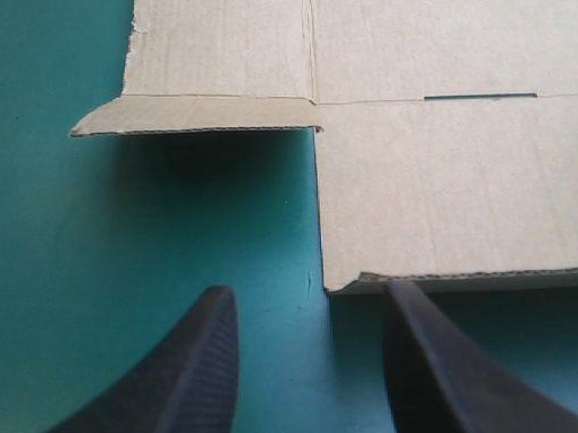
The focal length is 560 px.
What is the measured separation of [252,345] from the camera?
0.21 m

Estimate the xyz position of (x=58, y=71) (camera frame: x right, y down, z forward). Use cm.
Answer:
(-11.2, -7.1, 27.2)

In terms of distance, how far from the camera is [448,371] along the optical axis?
82mm

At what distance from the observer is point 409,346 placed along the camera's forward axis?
0.313ft

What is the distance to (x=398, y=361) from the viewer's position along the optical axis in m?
0.10

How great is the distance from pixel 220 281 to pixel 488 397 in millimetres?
157

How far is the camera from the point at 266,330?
214 mm

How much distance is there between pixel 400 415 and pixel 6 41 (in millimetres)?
264

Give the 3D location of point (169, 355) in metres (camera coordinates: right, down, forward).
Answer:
(-0.019, 0.022, 0.090)

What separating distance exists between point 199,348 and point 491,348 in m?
0.15

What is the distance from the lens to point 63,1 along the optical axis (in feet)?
0.95

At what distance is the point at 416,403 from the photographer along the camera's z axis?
94 mm

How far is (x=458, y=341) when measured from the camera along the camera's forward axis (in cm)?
9.1

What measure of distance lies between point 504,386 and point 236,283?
15.2cm

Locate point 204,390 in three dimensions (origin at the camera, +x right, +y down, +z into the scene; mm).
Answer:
(-13, 27, 91)

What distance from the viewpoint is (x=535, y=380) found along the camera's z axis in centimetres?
20.7

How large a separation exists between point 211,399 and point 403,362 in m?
0.03
